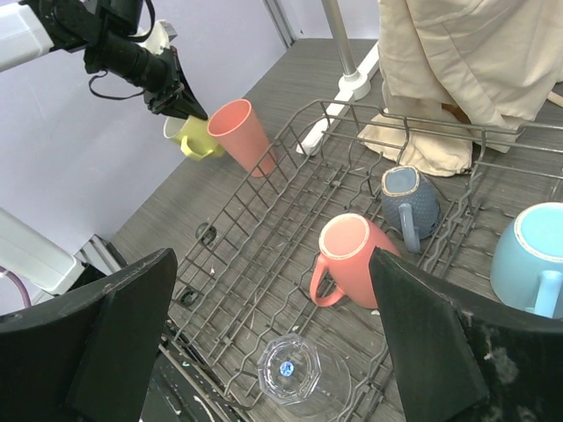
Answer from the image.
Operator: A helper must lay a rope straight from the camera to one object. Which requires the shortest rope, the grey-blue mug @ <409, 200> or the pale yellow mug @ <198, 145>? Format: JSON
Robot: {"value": "the grey-blue mug"}
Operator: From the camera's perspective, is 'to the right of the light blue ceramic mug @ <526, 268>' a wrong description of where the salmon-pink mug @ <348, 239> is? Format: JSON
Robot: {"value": "yes"}
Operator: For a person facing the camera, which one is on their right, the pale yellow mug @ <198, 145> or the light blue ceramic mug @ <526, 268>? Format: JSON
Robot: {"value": "the pale yellow mug"}
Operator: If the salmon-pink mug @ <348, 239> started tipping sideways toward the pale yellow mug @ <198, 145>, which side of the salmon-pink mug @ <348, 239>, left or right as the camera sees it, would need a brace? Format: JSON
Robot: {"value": "left"}
